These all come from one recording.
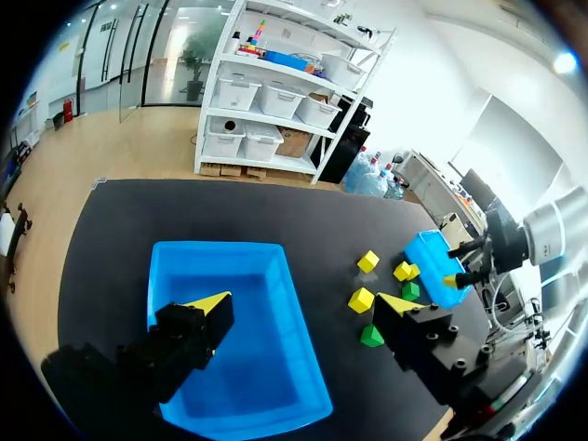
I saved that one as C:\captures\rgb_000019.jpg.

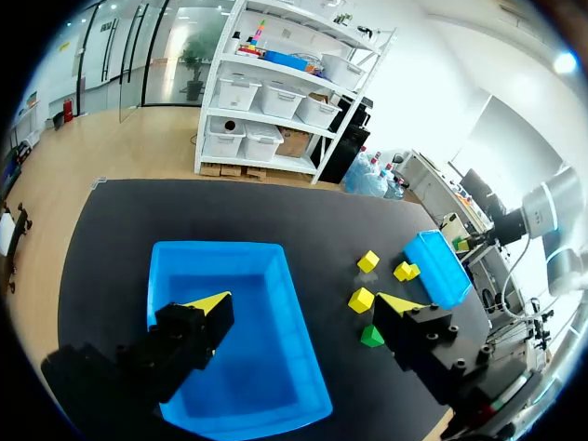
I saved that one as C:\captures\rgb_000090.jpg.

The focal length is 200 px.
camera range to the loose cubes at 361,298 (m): 0.30
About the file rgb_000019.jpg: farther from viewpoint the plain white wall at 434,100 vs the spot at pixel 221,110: plain white wall at 434,100
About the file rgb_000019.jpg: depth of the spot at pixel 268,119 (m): 1.29
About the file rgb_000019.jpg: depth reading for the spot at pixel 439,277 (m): 0.37
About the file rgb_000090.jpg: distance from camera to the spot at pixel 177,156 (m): 1.50
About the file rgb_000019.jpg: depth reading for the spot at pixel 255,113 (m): 1.23
